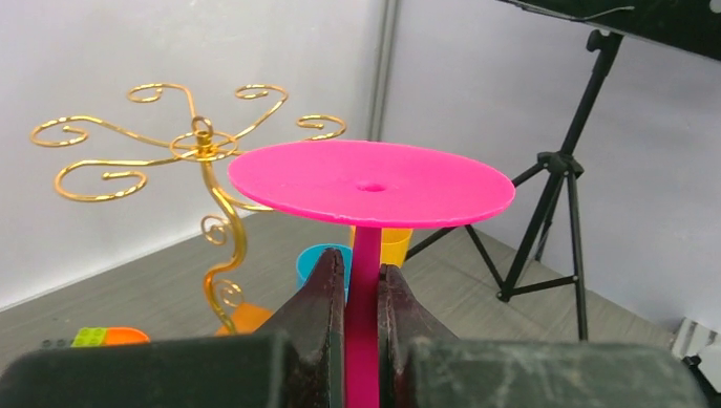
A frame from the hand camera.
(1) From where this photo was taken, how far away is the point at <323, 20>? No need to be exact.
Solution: About 86 cm from the camera.
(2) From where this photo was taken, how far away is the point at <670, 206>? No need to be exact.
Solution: About 72 cm from the camera.
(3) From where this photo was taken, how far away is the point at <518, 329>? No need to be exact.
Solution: About 69 cm from the camera.
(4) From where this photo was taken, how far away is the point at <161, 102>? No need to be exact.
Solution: About 70 cm from the camera.
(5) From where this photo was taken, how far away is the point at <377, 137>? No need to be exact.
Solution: About 110 cm from the camera.
